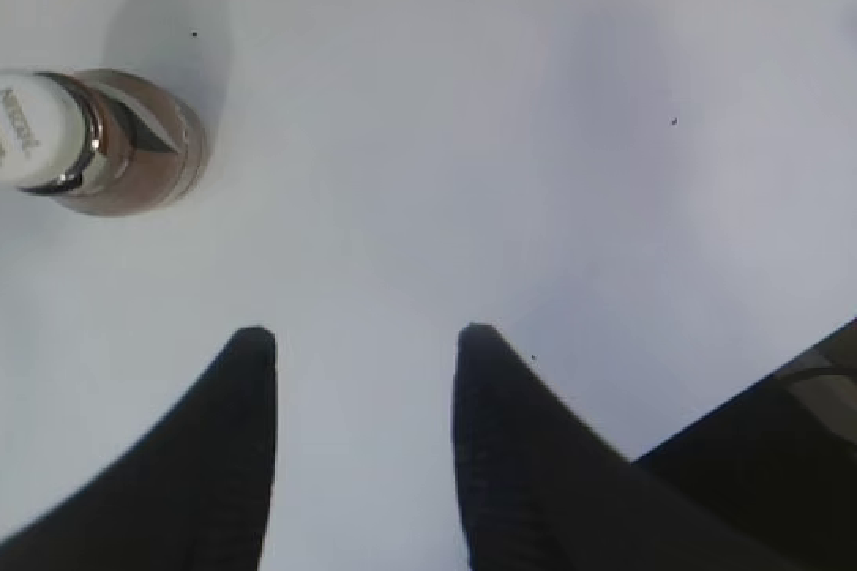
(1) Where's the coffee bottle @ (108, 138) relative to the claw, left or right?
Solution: left
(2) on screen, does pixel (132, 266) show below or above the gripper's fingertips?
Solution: above
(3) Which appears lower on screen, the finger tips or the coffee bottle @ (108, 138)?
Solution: the finger tips
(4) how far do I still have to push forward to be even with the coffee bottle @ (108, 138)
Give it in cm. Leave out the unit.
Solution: 12.8
